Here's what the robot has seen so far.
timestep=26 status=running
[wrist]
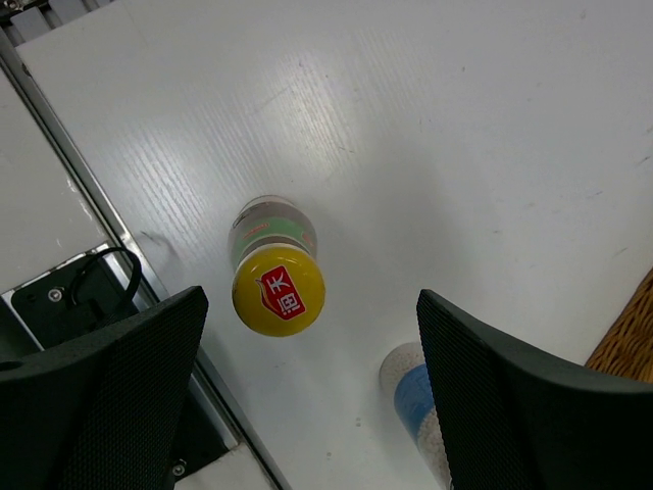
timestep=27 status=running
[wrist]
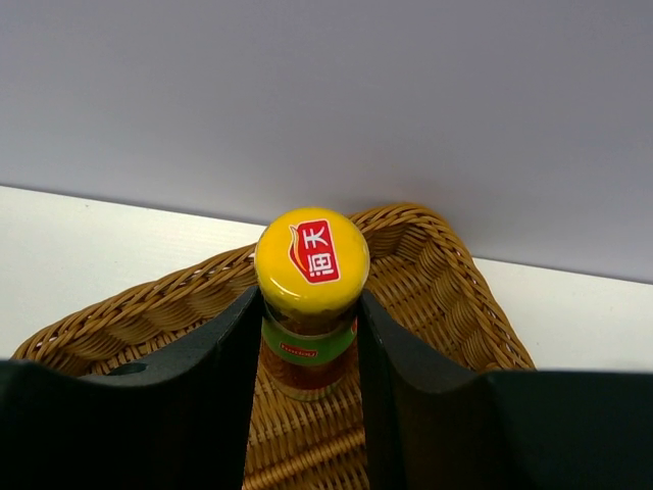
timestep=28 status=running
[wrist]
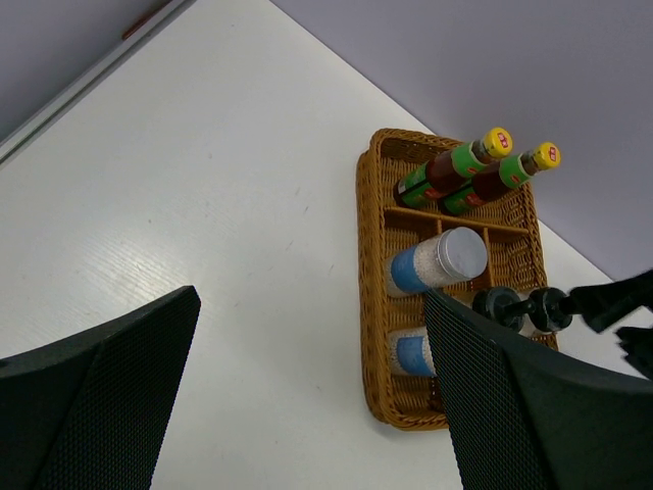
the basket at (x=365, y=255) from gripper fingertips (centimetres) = 39.2
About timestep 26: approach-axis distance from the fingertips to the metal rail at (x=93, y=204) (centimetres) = 12.9
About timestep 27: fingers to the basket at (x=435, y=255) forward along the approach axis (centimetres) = 9.5
